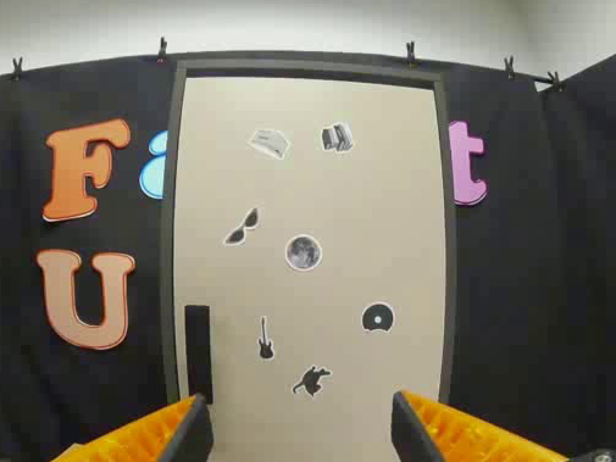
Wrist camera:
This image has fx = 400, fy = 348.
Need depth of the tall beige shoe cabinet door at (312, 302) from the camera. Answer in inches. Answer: 18.1
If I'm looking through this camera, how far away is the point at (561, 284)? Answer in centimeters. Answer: 107.3
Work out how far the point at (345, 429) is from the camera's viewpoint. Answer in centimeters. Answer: 45.2
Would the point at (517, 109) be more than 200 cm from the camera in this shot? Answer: Nope.
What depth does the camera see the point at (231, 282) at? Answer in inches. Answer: 17.9
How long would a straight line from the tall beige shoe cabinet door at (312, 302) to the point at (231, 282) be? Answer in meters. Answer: 0.099
